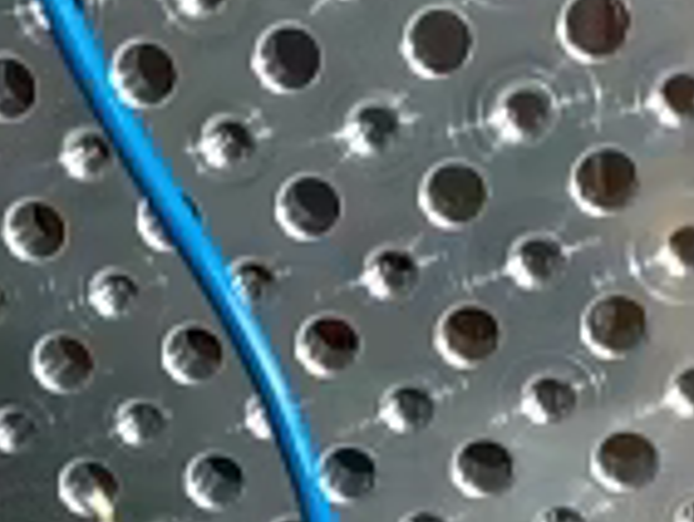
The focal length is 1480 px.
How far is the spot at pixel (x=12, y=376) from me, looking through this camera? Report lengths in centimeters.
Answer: about 21.9cm
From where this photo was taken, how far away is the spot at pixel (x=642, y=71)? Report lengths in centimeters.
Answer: about 19.2cm
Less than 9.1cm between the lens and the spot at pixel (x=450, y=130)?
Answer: no
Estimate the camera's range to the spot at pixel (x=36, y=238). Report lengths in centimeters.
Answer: about 21.6cm
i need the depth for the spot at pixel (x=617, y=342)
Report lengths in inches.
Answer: about 8.0in
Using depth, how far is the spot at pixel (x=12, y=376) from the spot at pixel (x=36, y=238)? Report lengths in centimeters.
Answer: about 2.1cm
